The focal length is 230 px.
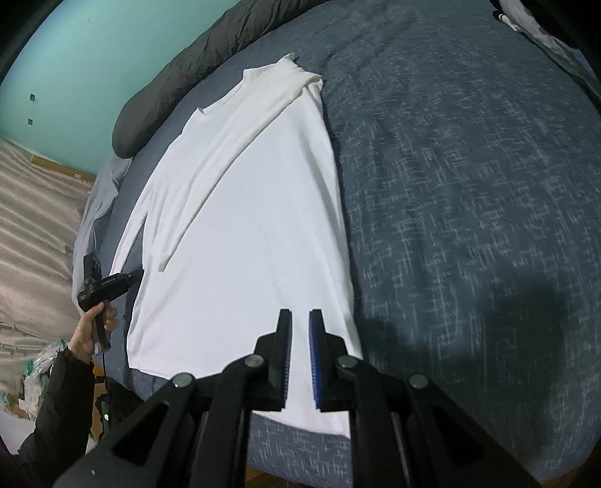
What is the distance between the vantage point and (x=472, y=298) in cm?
11.7

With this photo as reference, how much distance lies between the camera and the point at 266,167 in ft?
0.906

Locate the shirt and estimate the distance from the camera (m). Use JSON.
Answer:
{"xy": [244, 244], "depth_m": 0.258}

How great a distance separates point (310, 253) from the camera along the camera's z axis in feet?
0.664

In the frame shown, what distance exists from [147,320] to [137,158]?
109.4cm

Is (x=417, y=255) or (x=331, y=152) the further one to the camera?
(x=331, y=152)

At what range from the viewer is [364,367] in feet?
0.240

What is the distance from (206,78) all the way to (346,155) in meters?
0.896

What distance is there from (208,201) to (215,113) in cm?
30.1

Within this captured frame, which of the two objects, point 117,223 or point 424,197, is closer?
point 424,197

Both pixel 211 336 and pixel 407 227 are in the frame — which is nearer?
pixel 407 227

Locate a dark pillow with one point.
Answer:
(180, 75)

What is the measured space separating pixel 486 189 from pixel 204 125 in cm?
57.9

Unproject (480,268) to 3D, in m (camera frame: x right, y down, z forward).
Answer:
(0.120, 0.007, 0.119)

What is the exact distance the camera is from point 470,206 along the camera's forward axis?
134mm

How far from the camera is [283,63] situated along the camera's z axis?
0.346m

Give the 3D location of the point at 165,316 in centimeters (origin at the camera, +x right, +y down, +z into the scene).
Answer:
(-22.3, 9.7, 32.8)

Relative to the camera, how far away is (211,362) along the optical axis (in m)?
0.239

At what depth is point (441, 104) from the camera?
16.7 cm
